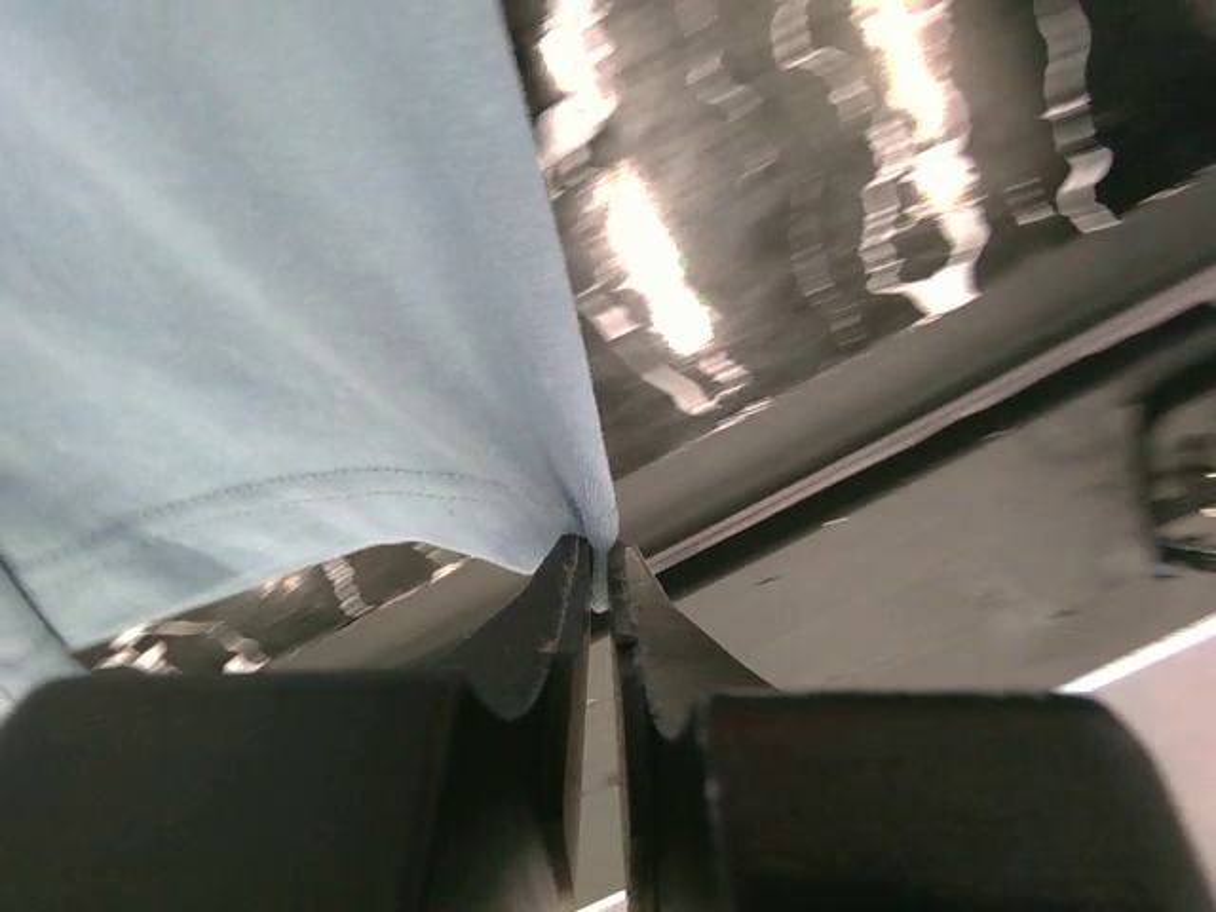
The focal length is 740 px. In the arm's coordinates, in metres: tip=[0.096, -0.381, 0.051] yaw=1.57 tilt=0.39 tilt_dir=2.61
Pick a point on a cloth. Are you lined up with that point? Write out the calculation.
Cloth: at (293, 350)
Spot straight below the gripper: (591, 526)
Offset right in the image: about -0.057 m
Offset up in the image: about 0.034 m
Image right, in the arm's axes = (cos(yaw), sin(yaw)) = (cos(1.57), sin(1.57)) = (0.001, 1.000)
Image up, in the arm's axes = (-sin(yaw), cos(yaw)) = (-1.000, 0.001)
Move = offset right * image right + offset up * image up = -0.057 * (0.001, 1.000) + 0.034 * (-1.000, 0.001) = (-0.034, -0.057) m
New position = tip + move = (0.096, -0.381) + (-0.034, -0.057) = (0.062, -0.438) m
Length of the move = sqrt((-0.034)^2 + (-0.057)^2) = 0.066 m
Lined up (within 0.02 m)? 0.066 >= 0.02, so no
